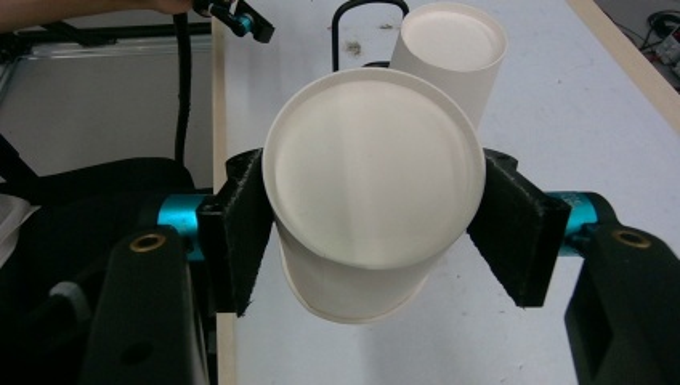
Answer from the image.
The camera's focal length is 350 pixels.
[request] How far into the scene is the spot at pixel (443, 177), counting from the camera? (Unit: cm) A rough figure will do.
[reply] Estimated at 10cm.
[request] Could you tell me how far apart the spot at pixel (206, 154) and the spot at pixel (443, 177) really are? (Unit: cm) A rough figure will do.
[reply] The distance is about 116cm.
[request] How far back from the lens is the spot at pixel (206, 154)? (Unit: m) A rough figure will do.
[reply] I'd say 1.15m.
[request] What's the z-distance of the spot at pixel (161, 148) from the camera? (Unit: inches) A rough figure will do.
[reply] It's 46in away.
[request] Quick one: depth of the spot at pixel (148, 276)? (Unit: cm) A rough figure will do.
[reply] Roughly 6cm from the viewpoint.
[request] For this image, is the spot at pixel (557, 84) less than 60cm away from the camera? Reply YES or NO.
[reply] YES.
